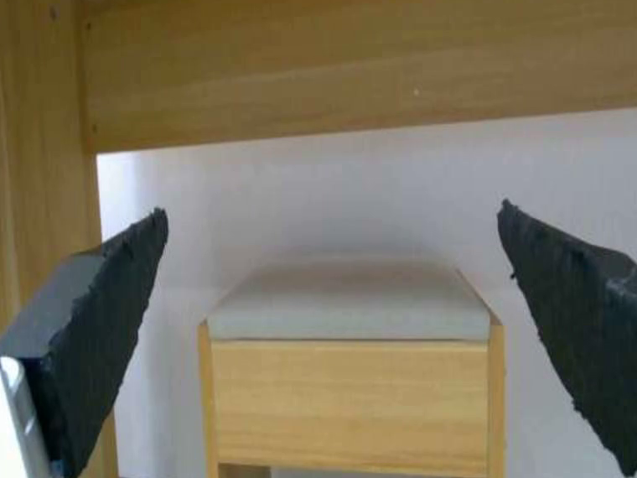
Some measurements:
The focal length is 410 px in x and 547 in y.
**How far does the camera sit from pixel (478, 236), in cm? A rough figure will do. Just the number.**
68

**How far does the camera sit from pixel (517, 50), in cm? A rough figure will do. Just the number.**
56

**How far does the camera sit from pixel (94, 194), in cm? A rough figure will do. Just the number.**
70

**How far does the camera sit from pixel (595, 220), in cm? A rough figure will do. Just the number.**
64

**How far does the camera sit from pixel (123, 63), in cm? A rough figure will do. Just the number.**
67

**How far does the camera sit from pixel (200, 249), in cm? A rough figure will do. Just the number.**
78

